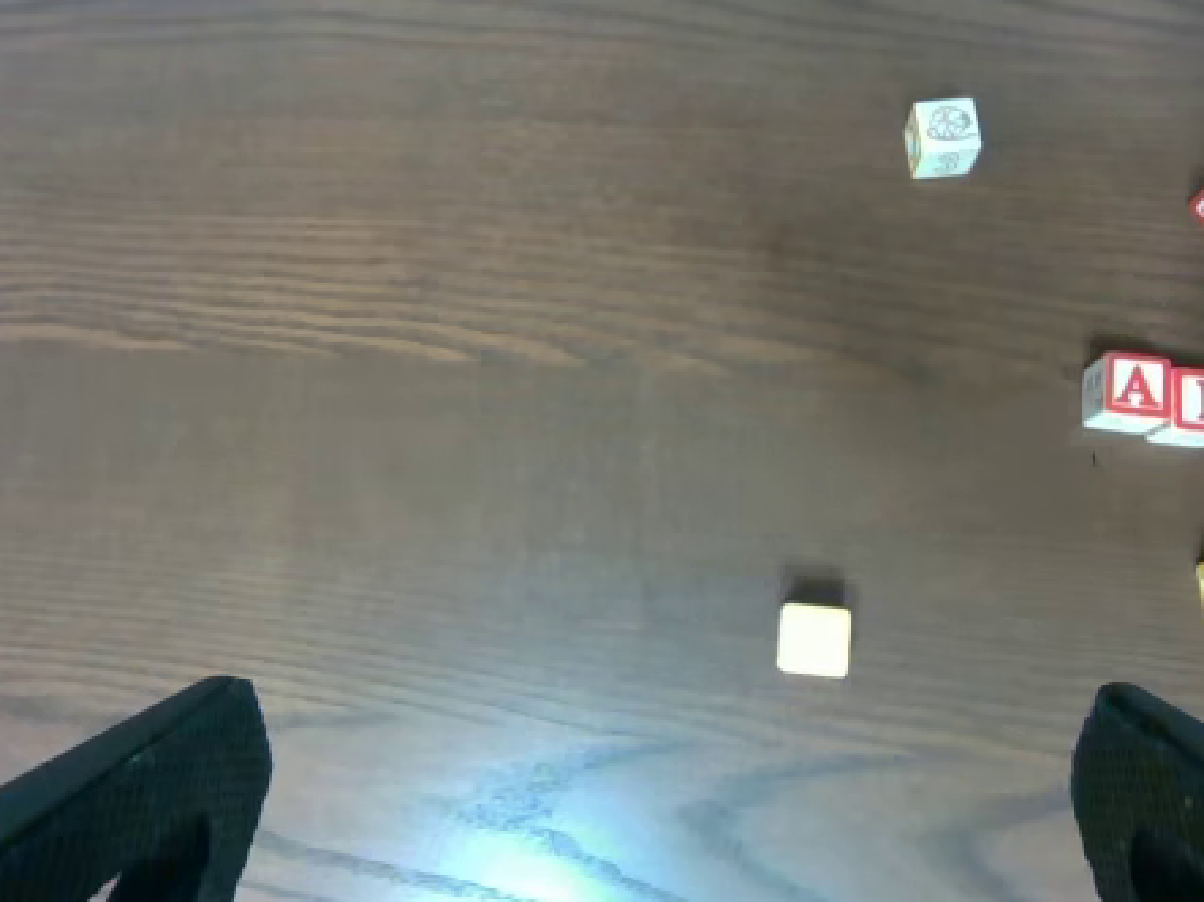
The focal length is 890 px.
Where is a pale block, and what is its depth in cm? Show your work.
Location: (813, 631)
Opposite edges: (778, 641), (849, 641)
Size in the image = 849 - 778 = 71 px
Physical size: about 3.1 cm
Distance from the camera = focal length * physical size / size in the image = 890 * 3.1 / 71 = 38.9 cm
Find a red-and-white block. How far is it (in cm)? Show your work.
Location: (1129, 395)
Opposite edges: (1126, 354), (1126, 433)
Size in the image = 433 - 354 = 79 px
Physical size: about 3.8 cm
Distance from the camera = focal length * physical size / size in the image = 890 * 3.8 / 79 = 42.8 cm
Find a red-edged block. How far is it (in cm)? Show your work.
Location: (1202, 425)
Opposite edges: (1191, 447), (1199, 372)
Size in the image = sqrt((1199 - 1191)^2 + (447 - 372)^2) = 75 px
Physical size: about 3.6 cm
Distance from the camera = focal length * physical size / size in the image = 890 * 3.6 / 75 = 42.7 cm
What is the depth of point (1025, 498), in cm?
43.0
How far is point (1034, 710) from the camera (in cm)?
40.7
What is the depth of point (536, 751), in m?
0.42
